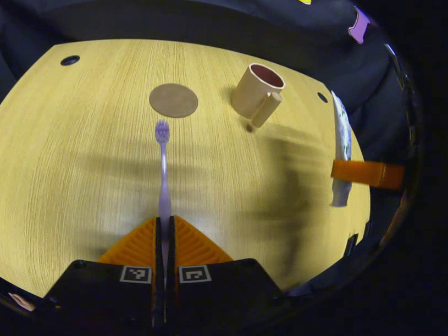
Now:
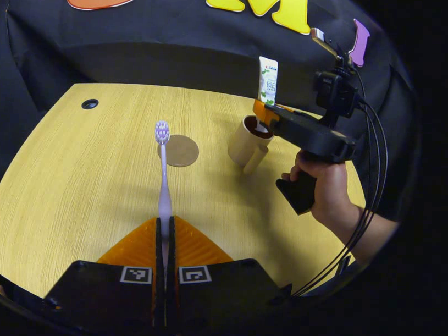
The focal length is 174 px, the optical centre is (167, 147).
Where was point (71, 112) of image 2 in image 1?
[49, 70]
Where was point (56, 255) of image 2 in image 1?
[37, 241]
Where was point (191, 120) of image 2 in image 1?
[186, 70]
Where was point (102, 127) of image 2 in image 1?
[83, 81]
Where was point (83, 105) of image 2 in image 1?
[63, 62]
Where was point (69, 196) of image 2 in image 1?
[45, 163]
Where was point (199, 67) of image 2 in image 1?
[192, 21]
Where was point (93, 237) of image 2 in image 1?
[75, 212]
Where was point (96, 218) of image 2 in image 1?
[77, 187]
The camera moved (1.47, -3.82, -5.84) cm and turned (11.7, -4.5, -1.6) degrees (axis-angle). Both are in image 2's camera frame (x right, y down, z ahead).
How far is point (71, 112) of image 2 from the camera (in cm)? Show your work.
Same point in image 1: (49, 70)
Lens distortion: too large to triangulate
Depth ≈ 44.8 cm
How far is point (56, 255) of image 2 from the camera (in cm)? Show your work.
Same point in image 1: (37, 241)
Lens distortion: too large to triangulate
Depth ≈ 19.6 cm
